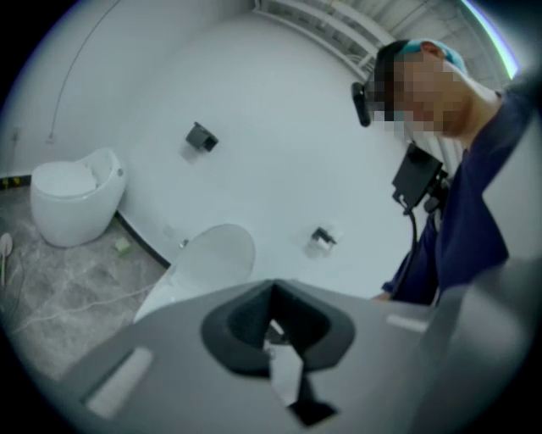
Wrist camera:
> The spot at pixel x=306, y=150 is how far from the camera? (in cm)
82.4
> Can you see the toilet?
yes
